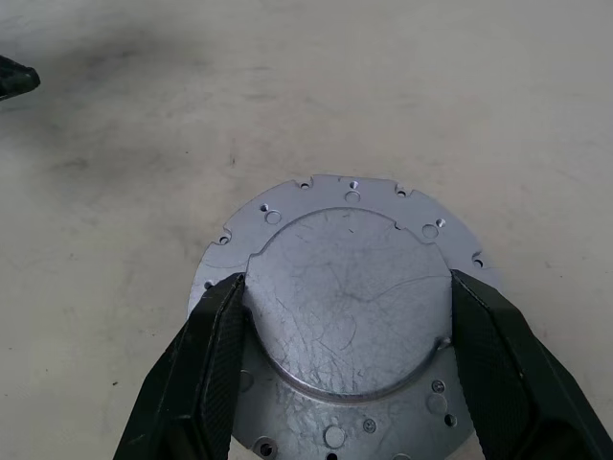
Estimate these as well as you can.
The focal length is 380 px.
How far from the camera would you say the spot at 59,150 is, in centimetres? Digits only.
17.8
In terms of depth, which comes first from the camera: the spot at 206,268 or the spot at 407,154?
spot at 206,268
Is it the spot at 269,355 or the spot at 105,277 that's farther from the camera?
spot at 105,277
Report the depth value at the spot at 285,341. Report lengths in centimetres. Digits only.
9.1
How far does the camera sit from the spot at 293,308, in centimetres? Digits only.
9.5
